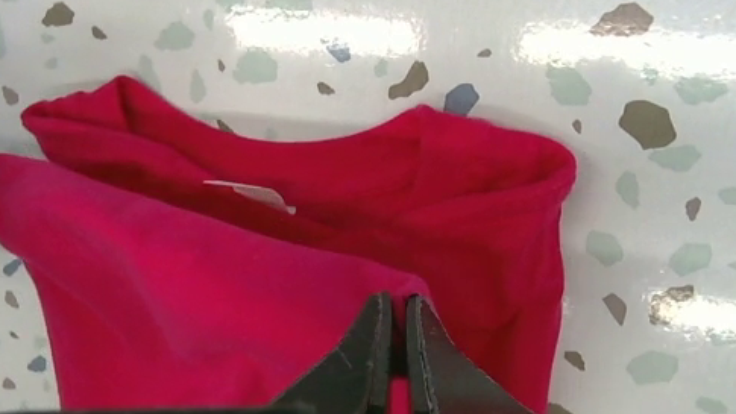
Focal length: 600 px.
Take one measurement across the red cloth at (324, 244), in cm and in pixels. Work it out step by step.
Actual span ≈ 23.2 cm
Edges: (2, 242), (558, 246)
Span in the image = sqrt((558 - 2)^2 + (246 - 242)^2) = 556 px
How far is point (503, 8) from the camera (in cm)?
22.4
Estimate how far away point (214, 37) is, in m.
0.26
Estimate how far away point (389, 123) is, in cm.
24.3
